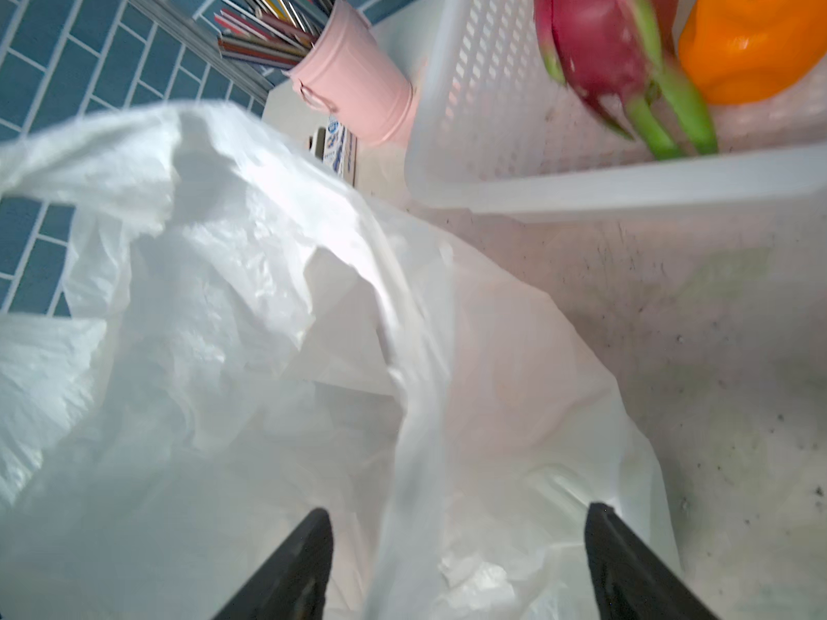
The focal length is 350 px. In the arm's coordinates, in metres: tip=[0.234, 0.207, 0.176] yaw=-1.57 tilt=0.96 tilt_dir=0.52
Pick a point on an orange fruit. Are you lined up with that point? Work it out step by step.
Orange fruit: pixel (753, 46)
Spot straight below the gripper: (599, 481)
Error right in the picture ~ 0.117 m
Error up in the picture ~ 0.208 m
Picture right, in the arm's axes = (cos(yaw), sin(yaw)) = (cos(-1.57), sin(-1.57)) = (0.001, -1.000)
Picture up, in the arm's axes = (-sin(yaw), cos(yaw)) = (1.000, 0.001)
Move = error right * picture right + error up * picture up = 0.117 * (0.001, -1.000) + 0.208 * (1.000, 0.001) = (0.208, -0.117) m
New position = tip + move = (0.234, 0.207) + (0.208, -0.117) = (0.442, 0.090) m
Length of the move = sqrt(0.208**2 + (-0.117)**2) = 0.239 m
Lined up (within 0.02 m)? 0.239 >= 0.02, so no
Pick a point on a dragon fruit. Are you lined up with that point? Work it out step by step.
Dragon fruit: pixel (598, 37)
Spot straight below the gripper: (599, 481)
Error right in the picture ~ 0.049 m
Error up in the picture ~ 0.247 m
Picture right, in the arm's axes = (cos(yaw), sin(yaw)) = (cos(-1.57), sin(-1.57)) = (0.001, -1.000)
Picture up, in the arm's axes = (-sin(yaw), cos(yaw)) = (1.000, 0.001)
Move = error right * picture right + error up * picture up = 0.049 * (0.001, -1.000) + 0.247 * (1.000, 0.001) = (0.247, -0.049) m
New position = tip + move = (0.234, 0.207) + (0.247, -0.049) = (0.481, 0.158) m
Length of the move = sqrt(0.247**2 + (-0.049)**2) = 0.252 m
Lined up (within 0.02 m)? 0.252 >= 0.02, so no
